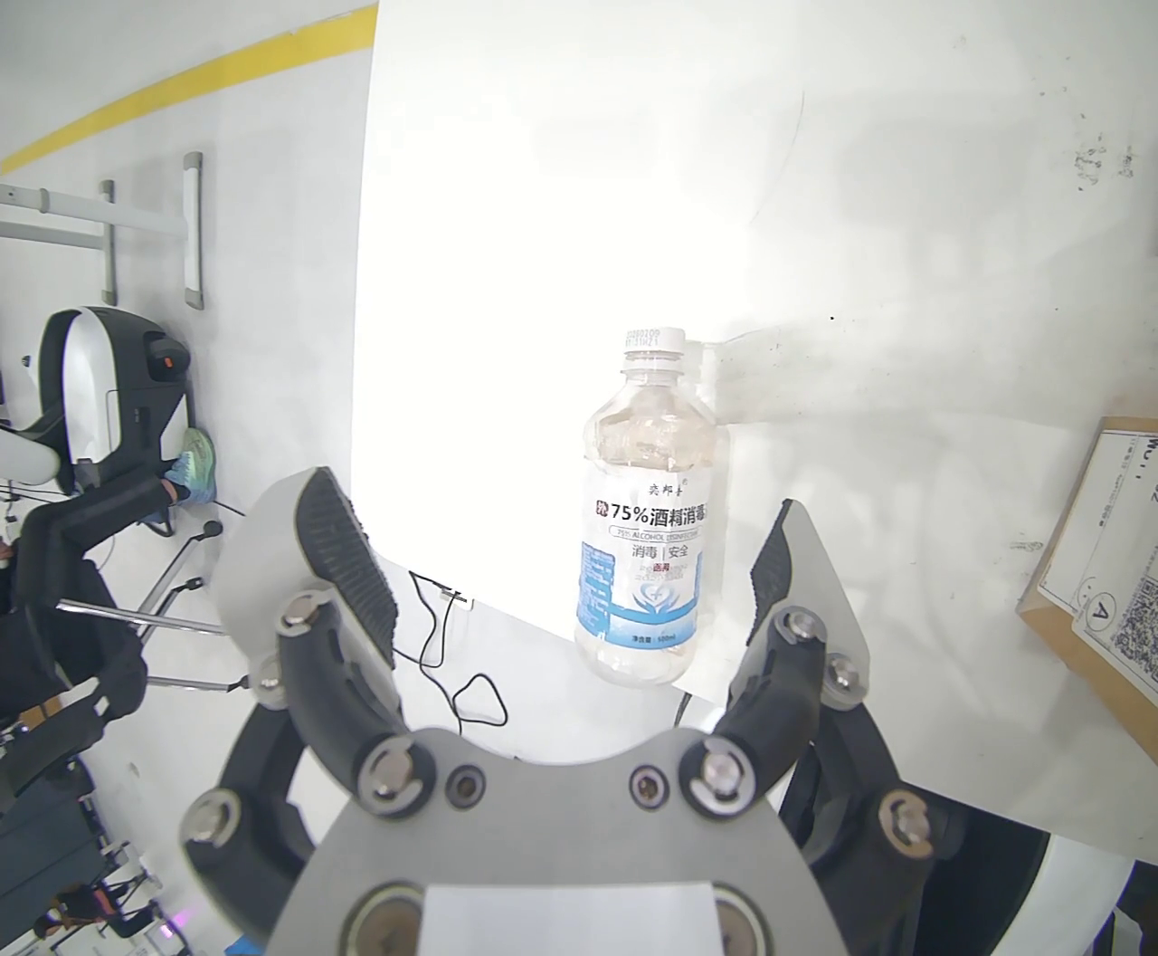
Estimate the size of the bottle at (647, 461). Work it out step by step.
Real span ≈ 17.4 cm
Edges: (637, 686), (654, 328)
Span in pixels = sqrt((654 - 637)^2 + (686 - 328)^2) = 358 px
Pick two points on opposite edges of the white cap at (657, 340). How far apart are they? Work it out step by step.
Real span ≈ 2.7 cm
Edges: (625, 339), (684, 341)
Span in pixels = sqrt((684 - 625)^2 + (341 - 339)^2) = 59 px
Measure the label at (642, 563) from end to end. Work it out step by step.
Real span ≈ 8.9 cm
Edges: (638, 648), (647, 469)
Span in pixels = sqrt((647 - 638)^2 + (648 - 469)^2) = 179 px
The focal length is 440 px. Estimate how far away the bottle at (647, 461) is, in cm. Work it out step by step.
Distance from the camera = focal length * real span / span in pixels = 440 * 17.4 / 358 = 21.4 cm
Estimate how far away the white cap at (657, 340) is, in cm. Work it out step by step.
Distance from the camera = focal length * real span / span in pixels = 440 * 2.7 / 59 = 20.1 cm
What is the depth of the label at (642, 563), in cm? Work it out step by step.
Distance from the camera = focal length * real span / span in pixels = 440 * 8.9 / 179 = 21.9 cm
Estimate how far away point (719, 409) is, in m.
0.235
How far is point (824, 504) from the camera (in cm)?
22.1
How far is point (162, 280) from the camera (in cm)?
146.0
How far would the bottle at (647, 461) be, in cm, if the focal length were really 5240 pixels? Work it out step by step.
Distance from the camera = focal length * real span / span in pixels = 5240 * 17.4 / 358 = 254.7 cm
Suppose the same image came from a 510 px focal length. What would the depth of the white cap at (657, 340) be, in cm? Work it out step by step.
Distance from the camera = focal length * real span / span in pixels = 510 * 2.7 / 59 = 23.3 cm
